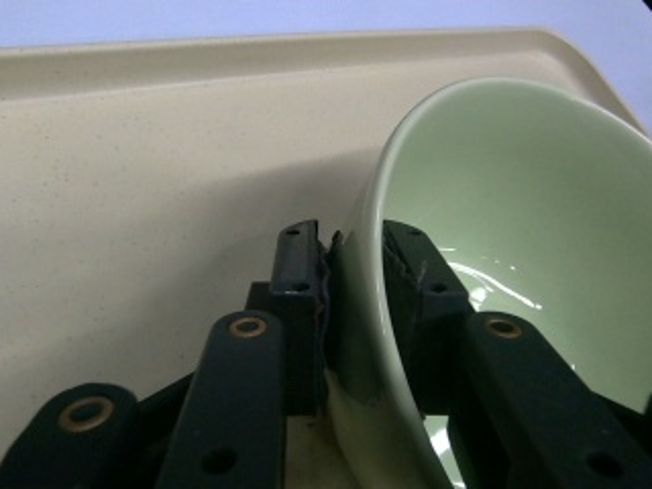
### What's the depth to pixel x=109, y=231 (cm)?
around 11.7 cm

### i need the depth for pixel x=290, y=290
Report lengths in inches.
around 3.1 in

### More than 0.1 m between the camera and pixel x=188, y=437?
no

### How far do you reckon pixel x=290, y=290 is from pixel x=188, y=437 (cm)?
around 3.3 cm

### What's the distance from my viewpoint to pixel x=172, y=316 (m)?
around 0.115 m

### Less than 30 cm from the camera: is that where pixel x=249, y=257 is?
yes

